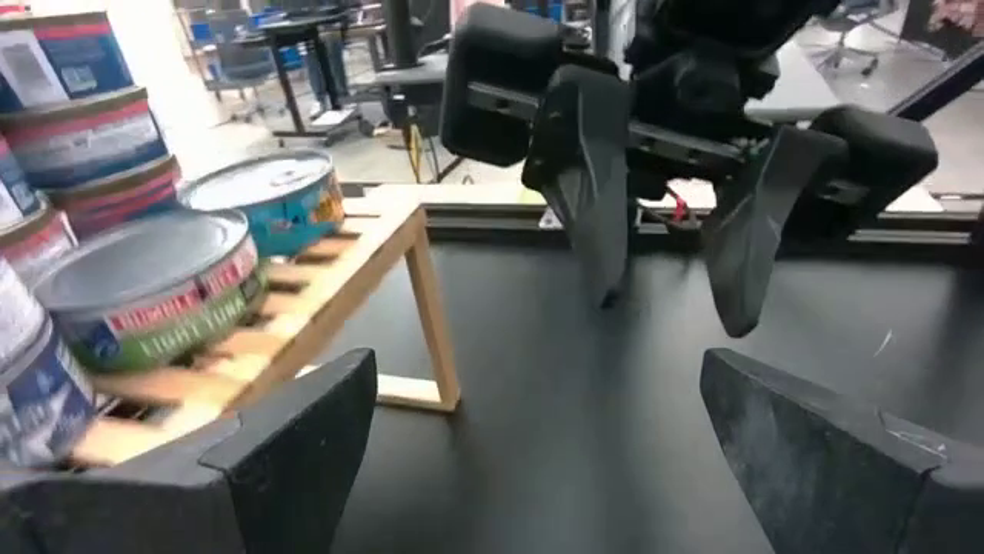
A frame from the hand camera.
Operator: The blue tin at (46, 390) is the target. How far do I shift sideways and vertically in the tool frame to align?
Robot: left: 5.9 inches and down: 1.1 inches
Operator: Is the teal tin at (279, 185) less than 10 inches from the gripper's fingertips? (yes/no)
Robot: yes
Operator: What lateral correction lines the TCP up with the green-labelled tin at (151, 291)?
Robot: left: 5.4 inches
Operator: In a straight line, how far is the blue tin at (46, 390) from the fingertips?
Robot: 6.2 inches
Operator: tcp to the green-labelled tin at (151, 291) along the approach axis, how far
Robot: 2.9 inches
